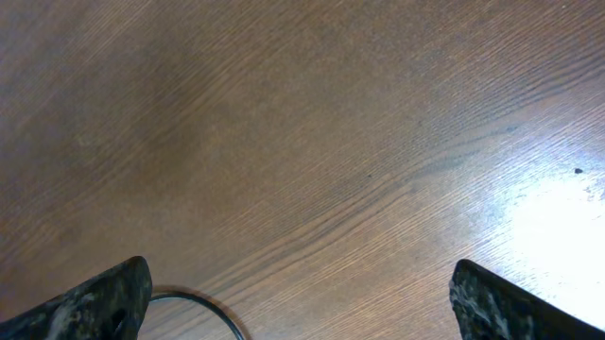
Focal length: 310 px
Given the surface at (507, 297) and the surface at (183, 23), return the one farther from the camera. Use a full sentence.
Between the surface at (507, 297) and the surface at (183, 23), the one lying at greater depth is the surface at (183, 23).
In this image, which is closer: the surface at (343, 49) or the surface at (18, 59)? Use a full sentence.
When the surface at (343, 49) and the surface at (18, 59) are compared by distance to the camera, the closer is the surface at (343, 49).
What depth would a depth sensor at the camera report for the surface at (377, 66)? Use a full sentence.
The picture puts the surface at (377, 66) at a depth of 26.2 centimeters.
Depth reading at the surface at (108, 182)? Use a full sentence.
Seen from the camera, the surface at (108, 182) lies at a depth of 31.3 centimeters.
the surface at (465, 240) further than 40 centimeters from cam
No.
